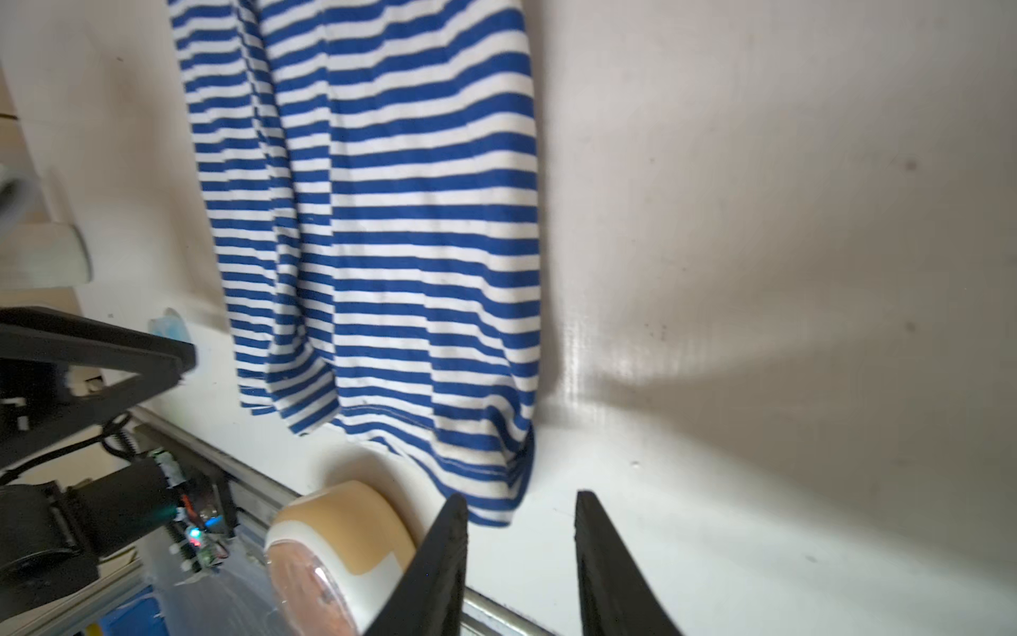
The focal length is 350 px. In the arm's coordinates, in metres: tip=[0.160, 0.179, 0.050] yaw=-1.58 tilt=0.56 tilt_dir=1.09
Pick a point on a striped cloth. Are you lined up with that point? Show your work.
Striped cloth: at (362, 107)
Going straight down, the gripper lands at: (569, 434)
Gap right in the image ≈ -0.080 m
Gap up in the image ≈ 0.109 m
Image right, in the arm's axes = (cos(yaw), sin(yaw)) = (cos(-1.58), sin(-1.58)) = (-0.009, -1.000)
Image up, in the arm's axes = (-sin(yaw), cos(yaw)) = (1.000, -0.009)
Move = gap right * image right + gap up * image up = -0.080 * (-0.009, -1.000) + 0.109 * (1.000, -0.009) = (0.110, 0.079) m
New position = tip + move = (0.160, 0.179) + (0.110, 0.079) = (0.270, 0.258) m
Length of the move = sqrt(0.110^2 + 0.079^2) = 0.135 m
Lined up (within 0.02 m)? 0.135 >= 0.02, so no
